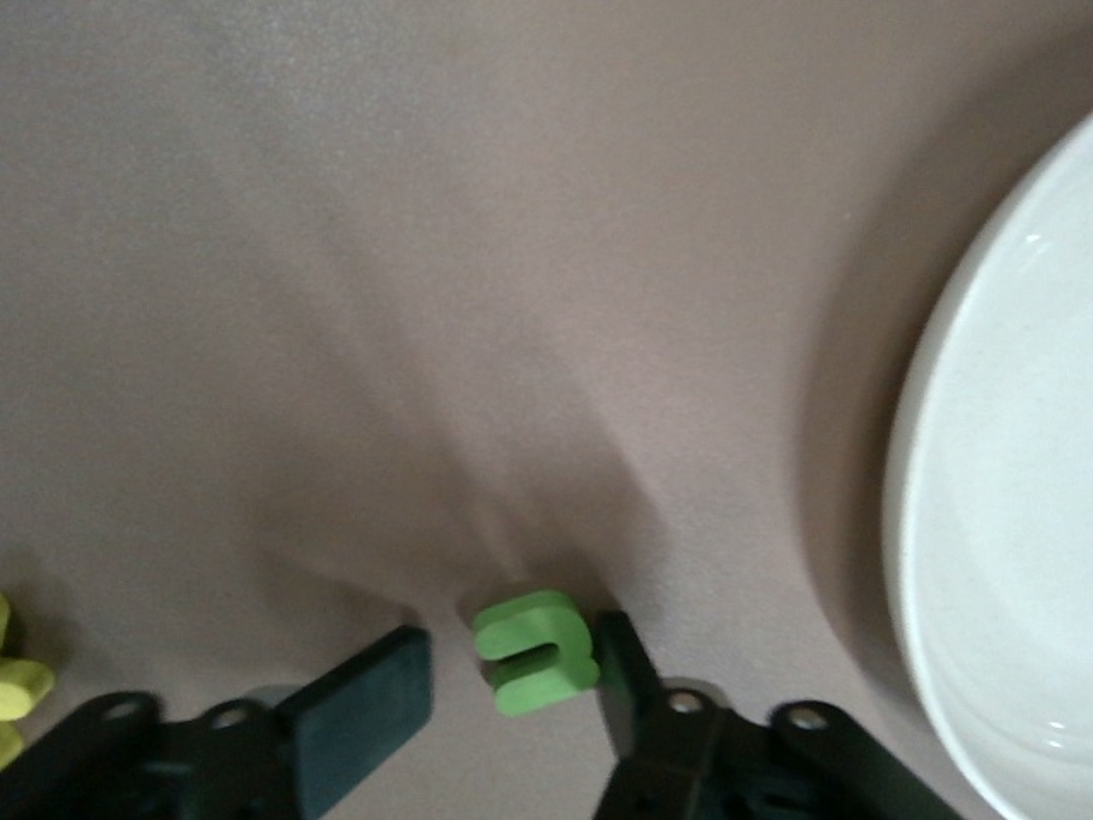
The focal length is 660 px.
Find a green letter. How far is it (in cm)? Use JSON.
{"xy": [533, 650], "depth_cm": 14.6}
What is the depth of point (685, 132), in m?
0.134
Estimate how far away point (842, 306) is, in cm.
14.8
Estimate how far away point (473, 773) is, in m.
0.152
